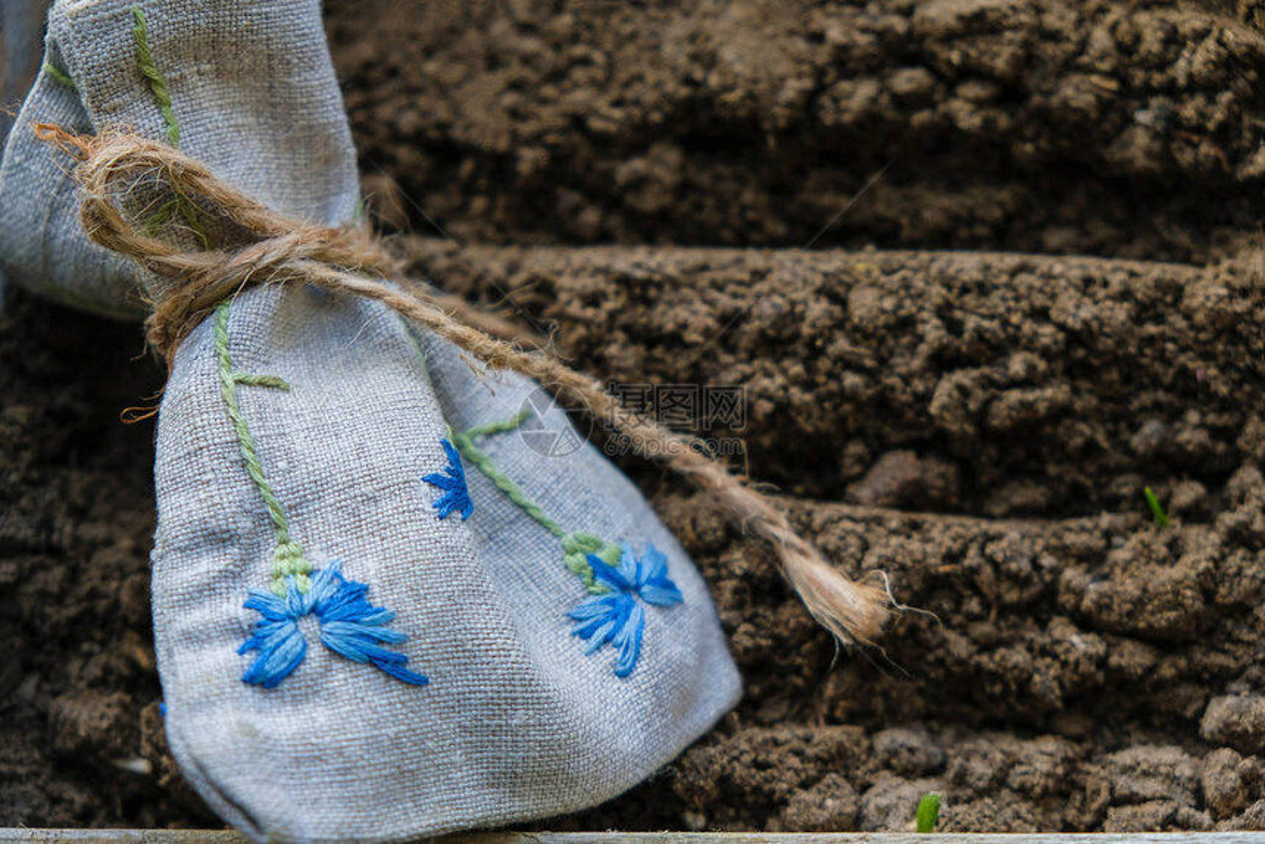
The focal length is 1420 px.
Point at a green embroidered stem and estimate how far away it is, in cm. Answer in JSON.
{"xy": [250, 456], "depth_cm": 22.8}
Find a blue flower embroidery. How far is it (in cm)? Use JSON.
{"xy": [334, 622], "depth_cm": 22.1}
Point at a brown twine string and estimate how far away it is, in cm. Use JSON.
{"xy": [356, 274], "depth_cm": 25.0}
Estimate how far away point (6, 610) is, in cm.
27.2
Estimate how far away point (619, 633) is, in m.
0.248
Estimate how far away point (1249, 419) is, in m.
0.267
